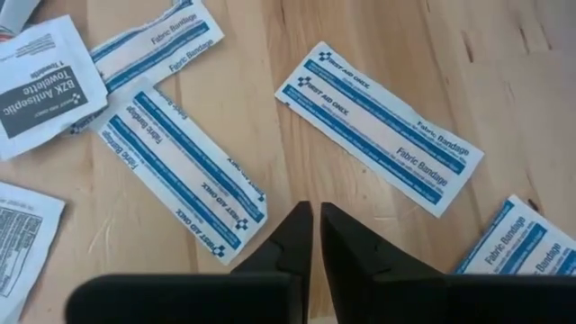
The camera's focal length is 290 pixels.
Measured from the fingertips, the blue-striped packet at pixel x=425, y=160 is 5.8 cm away.
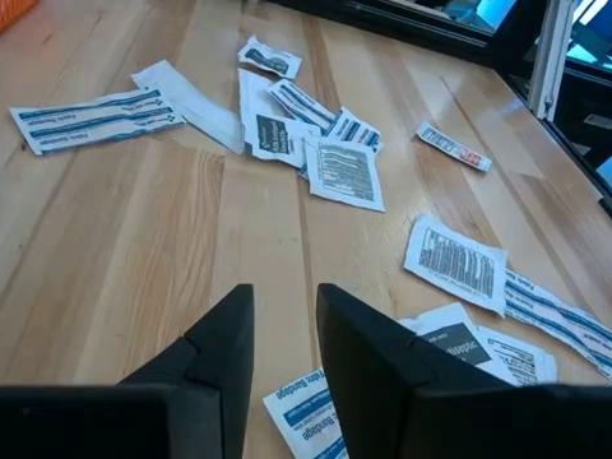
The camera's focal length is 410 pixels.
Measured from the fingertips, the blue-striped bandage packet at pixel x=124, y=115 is 17.9 cm away.
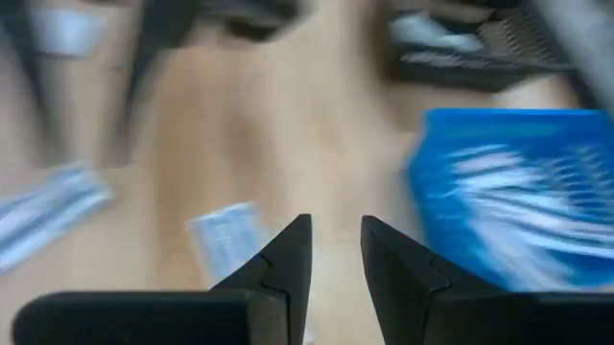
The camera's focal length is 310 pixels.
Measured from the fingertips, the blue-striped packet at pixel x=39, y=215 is 17.0 cm away.
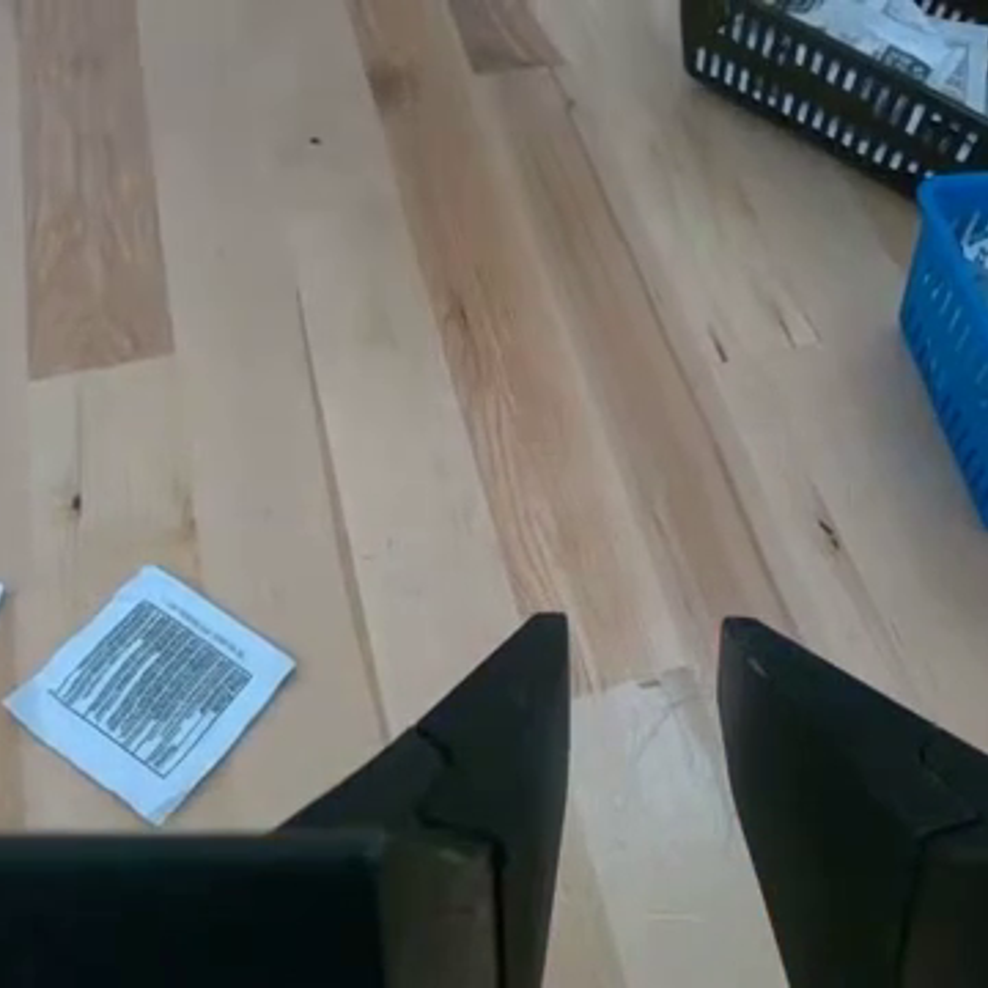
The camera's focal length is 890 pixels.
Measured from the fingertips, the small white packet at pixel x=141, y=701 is 17.9 cm away.
